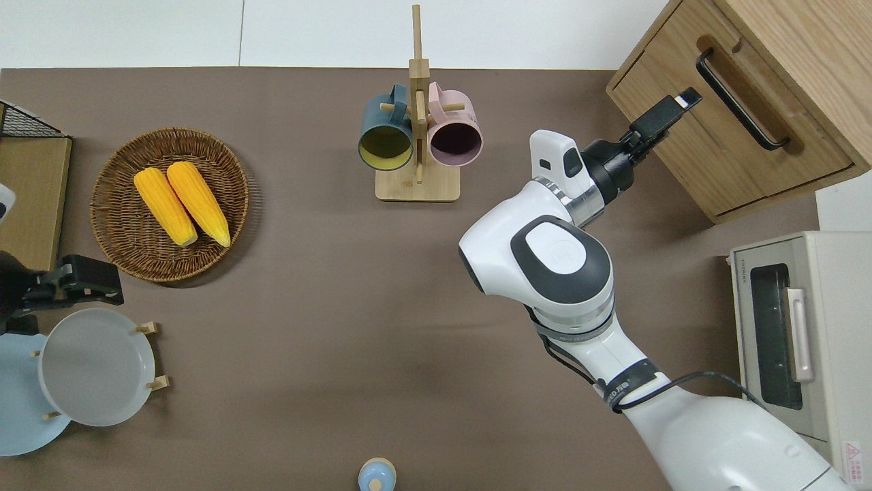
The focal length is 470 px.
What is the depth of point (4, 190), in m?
0.36
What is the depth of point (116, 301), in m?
0.51
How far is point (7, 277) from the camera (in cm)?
39.1
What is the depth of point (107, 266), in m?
0.47
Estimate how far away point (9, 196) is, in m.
0.36
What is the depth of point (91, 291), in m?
0.48
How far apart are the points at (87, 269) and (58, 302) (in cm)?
4.3
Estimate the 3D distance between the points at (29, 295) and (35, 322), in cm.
11.9
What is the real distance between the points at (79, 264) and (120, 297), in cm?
8.6
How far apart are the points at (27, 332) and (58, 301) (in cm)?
9.6
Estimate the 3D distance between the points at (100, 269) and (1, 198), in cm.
11.9
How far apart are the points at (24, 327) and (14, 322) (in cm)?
1.2
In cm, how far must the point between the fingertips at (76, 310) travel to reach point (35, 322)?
4.3
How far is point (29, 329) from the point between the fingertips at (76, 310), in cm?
4.4
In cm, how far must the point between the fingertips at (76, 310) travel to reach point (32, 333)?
4.4
